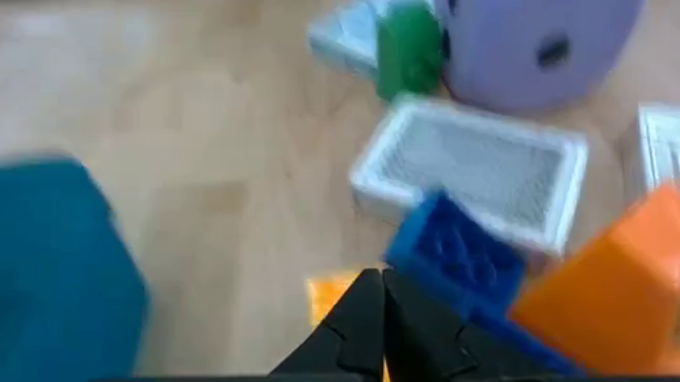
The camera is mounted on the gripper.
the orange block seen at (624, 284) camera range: 10.7 cm
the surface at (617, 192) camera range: 19.5 cm
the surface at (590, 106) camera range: 23.6 cm
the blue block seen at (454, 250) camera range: 15.5 cm
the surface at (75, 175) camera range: 15.0 cm
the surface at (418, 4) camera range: 22.9 cm
